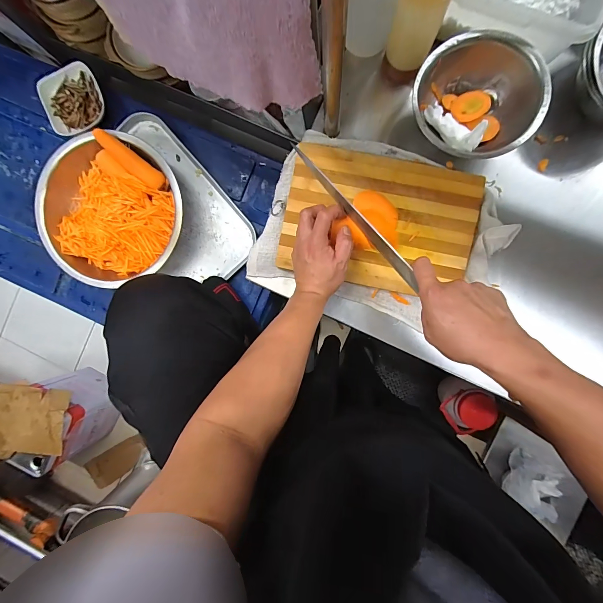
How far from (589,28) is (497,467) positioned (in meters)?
1.17

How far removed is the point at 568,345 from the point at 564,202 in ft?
0.76

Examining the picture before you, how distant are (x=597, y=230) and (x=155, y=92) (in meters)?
0.98

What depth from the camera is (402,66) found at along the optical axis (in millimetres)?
485

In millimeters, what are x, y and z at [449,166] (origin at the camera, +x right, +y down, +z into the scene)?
(243, -222, 523)

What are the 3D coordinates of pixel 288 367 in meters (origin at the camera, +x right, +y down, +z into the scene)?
(-0.015, 0.078, 0.374)

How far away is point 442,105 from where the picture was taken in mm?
504

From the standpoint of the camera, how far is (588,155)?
499 millimetres

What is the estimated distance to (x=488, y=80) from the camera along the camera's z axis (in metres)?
0.49

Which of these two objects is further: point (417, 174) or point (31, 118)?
point (31, 118)

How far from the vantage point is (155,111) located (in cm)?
79.7

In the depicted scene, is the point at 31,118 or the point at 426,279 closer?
the point at 426,279

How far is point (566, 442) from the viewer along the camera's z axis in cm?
26.7

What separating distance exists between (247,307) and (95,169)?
494mm

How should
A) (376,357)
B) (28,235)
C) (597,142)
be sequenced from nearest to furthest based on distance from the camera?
1. (597,142)
2. (28,235)
3. (376,357)

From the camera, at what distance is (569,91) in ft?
1.60

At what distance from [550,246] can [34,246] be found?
3.935 feet

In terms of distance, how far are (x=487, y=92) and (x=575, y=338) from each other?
412mm

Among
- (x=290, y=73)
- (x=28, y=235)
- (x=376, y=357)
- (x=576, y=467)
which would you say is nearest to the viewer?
(x=576, y=467)

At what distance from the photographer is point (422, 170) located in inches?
19.69

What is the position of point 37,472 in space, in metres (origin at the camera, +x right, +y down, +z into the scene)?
(-0.957, 0.618, 1.151)

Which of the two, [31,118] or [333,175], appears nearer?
[333,175]

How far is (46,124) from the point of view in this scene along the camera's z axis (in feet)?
2.72
